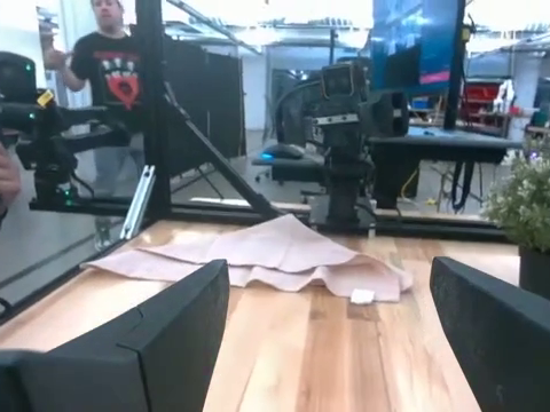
In this image, the depth of the point at (516, 393) is roughly 6.9 centimeters.
Of the point at (240, 18) and the point at (303, 155), the camera is farther from the point at (240, 18).
The depth of the point at (406, 242) is 65.4 centimeters.
The camera sees the point at (23, 335) at a depth of 38.7 centimeters.
